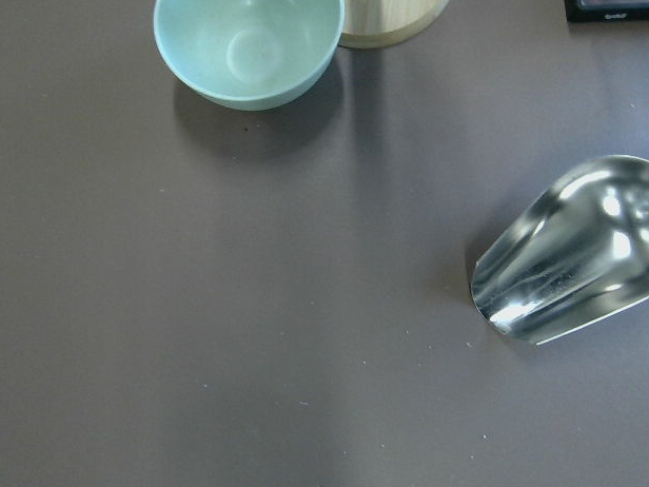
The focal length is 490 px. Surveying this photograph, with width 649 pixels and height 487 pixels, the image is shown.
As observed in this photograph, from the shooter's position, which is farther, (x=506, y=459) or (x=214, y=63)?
(x=214, y=63)

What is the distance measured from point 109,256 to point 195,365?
106 millimetres

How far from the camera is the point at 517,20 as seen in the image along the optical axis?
0.39 m

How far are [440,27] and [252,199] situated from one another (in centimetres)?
20.6

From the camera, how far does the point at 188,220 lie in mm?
372

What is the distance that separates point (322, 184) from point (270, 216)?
4.7 centimetres

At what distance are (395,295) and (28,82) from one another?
34.4 cm

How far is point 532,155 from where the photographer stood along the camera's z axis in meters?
0.37

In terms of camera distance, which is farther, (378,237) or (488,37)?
(488,37)

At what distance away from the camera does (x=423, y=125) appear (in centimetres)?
37.8

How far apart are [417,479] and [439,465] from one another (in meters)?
0.02

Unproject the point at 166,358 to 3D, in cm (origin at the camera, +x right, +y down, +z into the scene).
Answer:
(-11.4, 8.4, 35.4)

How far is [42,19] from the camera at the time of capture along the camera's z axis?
0.41 m

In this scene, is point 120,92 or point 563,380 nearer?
point 563,380

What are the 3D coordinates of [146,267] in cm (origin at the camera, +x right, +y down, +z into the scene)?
(-13.4, 1.8, 36.7)

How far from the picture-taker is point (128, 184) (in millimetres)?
380

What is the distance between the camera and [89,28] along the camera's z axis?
40.6 centimetres

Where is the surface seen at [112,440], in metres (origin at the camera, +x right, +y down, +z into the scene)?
(-0.150, 0.139, 0.345)

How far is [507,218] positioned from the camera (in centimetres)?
36.2

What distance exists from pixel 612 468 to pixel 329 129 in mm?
312

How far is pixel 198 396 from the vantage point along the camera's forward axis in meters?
0.35
